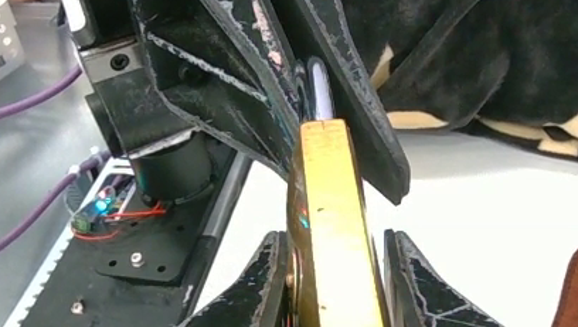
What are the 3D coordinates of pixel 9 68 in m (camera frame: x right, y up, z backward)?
(-0.299, 0.102, -0.696)

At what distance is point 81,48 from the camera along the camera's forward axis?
0.194 m

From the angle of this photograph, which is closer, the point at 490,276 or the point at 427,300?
the point at 427,300

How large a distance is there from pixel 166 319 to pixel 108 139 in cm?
13.4

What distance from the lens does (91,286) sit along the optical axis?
0.474 m

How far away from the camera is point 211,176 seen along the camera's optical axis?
52.7 cm

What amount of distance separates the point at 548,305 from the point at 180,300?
0.264 meters

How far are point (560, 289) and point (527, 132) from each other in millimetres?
147

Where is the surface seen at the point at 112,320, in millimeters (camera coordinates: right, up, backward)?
(-125, -113, -451)

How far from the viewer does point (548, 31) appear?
43.3 centimetres

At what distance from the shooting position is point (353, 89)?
15.1 centimetres

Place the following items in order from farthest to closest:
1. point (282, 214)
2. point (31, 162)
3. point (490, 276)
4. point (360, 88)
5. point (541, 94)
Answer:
point (31, 162) → point (282, 214) → point (541, 94) → point (490, 276) → point (360, 88)

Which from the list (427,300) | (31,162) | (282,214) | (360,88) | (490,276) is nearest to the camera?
(427,300)

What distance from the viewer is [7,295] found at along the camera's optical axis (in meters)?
0.484

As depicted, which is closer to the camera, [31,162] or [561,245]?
[561,245]

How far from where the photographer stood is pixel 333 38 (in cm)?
15.1

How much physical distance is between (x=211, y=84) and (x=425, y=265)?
0.338ft

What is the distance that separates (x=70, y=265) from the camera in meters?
0.493

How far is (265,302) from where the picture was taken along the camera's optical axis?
0.321 ft

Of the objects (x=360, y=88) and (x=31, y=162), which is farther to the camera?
(x=31, y=162)

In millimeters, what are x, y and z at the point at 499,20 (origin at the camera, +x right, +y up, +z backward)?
(155, 105, -436)

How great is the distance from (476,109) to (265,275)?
0.416 meters

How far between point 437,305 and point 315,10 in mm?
84
